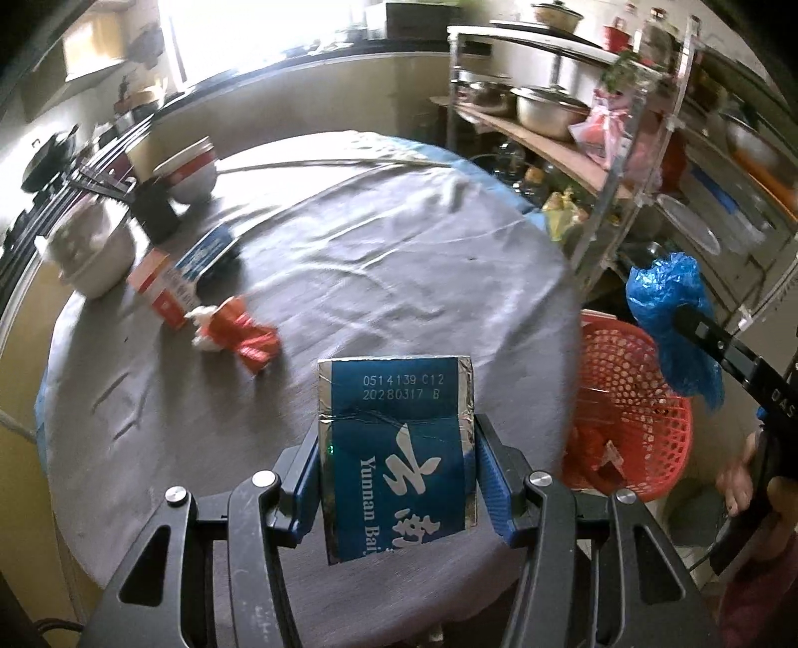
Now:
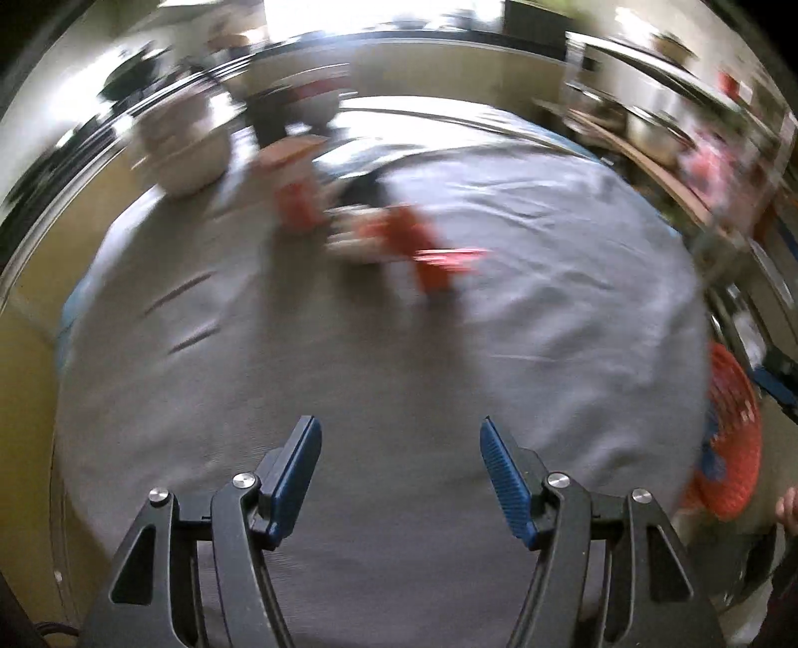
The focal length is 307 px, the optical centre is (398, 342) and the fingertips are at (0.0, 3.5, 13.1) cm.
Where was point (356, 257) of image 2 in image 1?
[209, 349]
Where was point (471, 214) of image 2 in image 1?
[303, 276]
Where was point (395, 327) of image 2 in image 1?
[241, 401]
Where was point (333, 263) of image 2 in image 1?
[200, 353]
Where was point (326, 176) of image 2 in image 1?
[191, 273]
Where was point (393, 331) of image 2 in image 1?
[239, 404]
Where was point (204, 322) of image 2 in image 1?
[128, 414]
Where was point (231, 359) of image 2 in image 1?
[147, 440]
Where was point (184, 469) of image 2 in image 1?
[136, 521]
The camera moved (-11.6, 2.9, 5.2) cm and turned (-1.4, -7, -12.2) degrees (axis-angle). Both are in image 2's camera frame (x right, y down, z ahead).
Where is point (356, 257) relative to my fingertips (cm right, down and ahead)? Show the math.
In image 1: (209, 349)
Lens distortion: too large to triangulate
Estimated depth ≈ 22.8 cm
Right of the camera ≈ -3.3 cm
Down from the camera ≈ -6.5 cm
Offset = (right, down, depth) - fingertips = (-3.3, -6.5, 22.8) - (0.0, 3.5, 13.1) = (-3.3, -10.0, 9.7) cm
Would closing now pinch that exact spot? no
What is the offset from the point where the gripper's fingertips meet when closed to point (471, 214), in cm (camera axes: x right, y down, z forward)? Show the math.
In image 1: (303, 276)
Lens distortion: too large to triangulate
Estimated depth ≈ 27.5 cm
Right of the camera ≈ 7.1 cm
Down from the camera ≈ -12.5 cm
Offset = (right, down, depth) - fingertips = (7.1, -12.5, 27.5) - (0.0, 3.5, 13.1) = (7.1, -16.0, 14.4) cm
Would closing now pinch that exact spot? no
